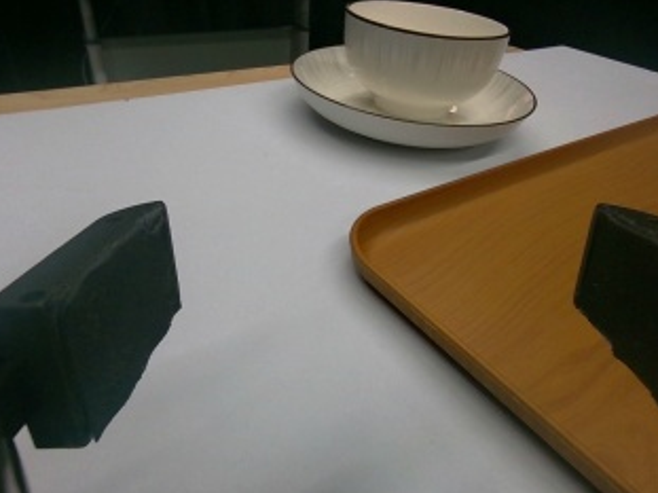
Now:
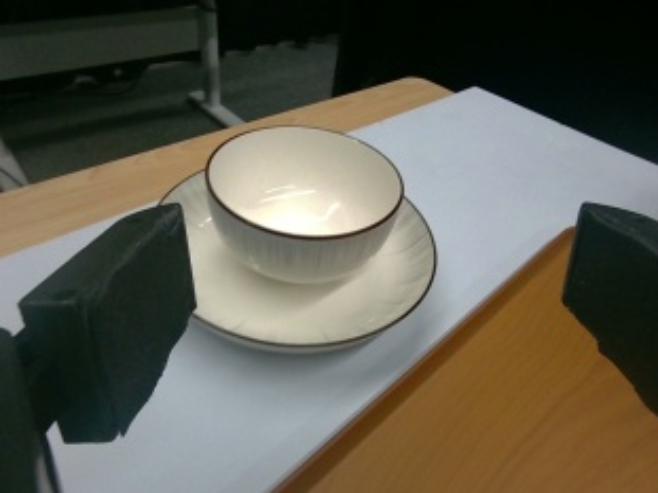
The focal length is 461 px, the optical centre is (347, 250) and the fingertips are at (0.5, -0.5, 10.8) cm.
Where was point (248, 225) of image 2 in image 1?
[384, 28]
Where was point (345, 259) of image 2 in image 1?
[461, 68]
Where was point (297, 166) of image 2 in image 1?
[417, 16]
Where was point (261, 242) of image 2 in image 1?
[393, 43]
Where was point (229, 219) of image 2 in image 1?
[369, 27]
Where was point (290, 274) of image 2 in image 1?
[413, 86]
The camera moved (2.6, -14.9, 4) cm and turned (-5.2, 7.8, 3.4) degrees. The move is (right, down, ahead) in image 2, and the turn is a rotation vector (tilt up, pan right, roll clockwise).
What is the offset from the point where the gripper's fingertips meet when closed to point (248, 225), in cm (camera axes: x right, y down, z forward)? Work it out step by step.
In image 1: (384, 28)
Lens distortion: small
Without the rotation = (384, 28) rotated by (5.2, -7.8, -3.4) degrees = (306, -26)
Shift in y = -26 - 225 = -251 px
Pixels from centre = -26 - 250 = -276 px
Depth = (focal length · move down - pixels from centre · move ahead) / shift = (461 · (-14.9) - (-276) · 4) / (-251) = (-6868.9 - (-1104)) / (-251) = -5764.9 / (-251) = 23.0 cm
Right of the camera = (x - centre x) · depth / focal length = (248 - 347) · 23.0 / 461 = -4.9 cm
Down from the camera = (y - centre y) · depth / focal length = (225 - 250) · 23.0 / 461 = -1.2 cm
Offset = (right, down, depth) - fingertips = (-4.9, -1.2, 23.0) - (0.5, -0.5, 10.8) = (-5.4, -0.7, 12.2) cm
Would closing now pinch that exact spot? no
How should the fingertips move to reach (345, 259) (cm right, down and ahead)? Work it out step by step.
In image 1: (461, 68)
Lens distortion: small
Without the rotation = (461, 68) rotated by (5.2, -7.8, -3.4) degrees = (387, 18)
Shift in y = 18 - 259 = -241 px
Pixels from centre = 18 - 250 = -232 px
Depth = (focal length · move down - pixels from centre · move ahead) / shift = (461 · (-14.9) - (-232) · 4) / (-241) = (-6868.9 - (-928)) / (-241) = -5940.9 / (-241) = 24.7 cm
Right of the camera = (x - centre x) · depth / focal length = (345 - 347) · 24.7 / 461 = -0.1 cm
Down from the camera = (y - centre y) · depth / focal length = (259 - 250) · 24.7 / 461 = 0.5 cm
Offset = (right, down, depth) - fingertips = (-0.1, 0.5, 24.7) - (0.5, -0.5, 10.8) = (-0.6, 1.0, 13.9) cm
Would closing now pinch that exact spot? no
